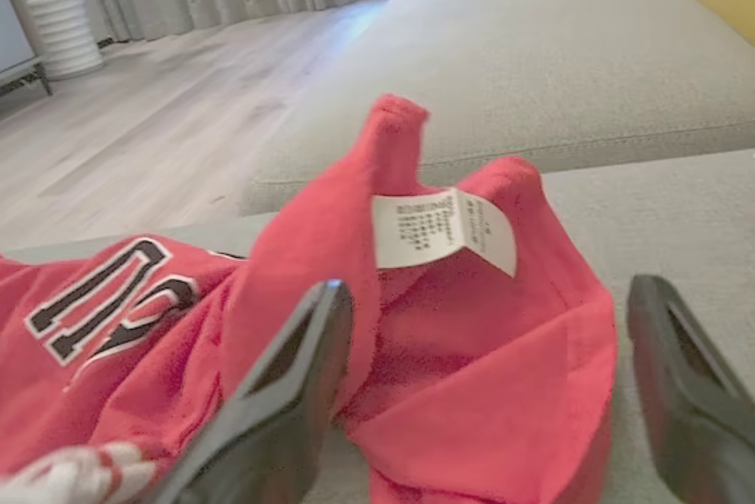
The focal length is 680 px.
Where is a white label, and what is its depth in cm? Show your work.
Location: (439, 223)
Endpoints: (442, 257), (446, 191)
Span in pixels = √((446 − 442)² + (257 − 191)²) = 66 px
Real span ≈ 2.4 cm
Distance from the camera = focal length × real span / span in pixels = 680 × 2.4 / 66 = 24.7 cm
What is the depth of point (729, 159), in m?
0.426
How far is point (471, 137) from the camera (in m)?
0.605
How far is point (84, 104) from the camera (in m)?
2.542
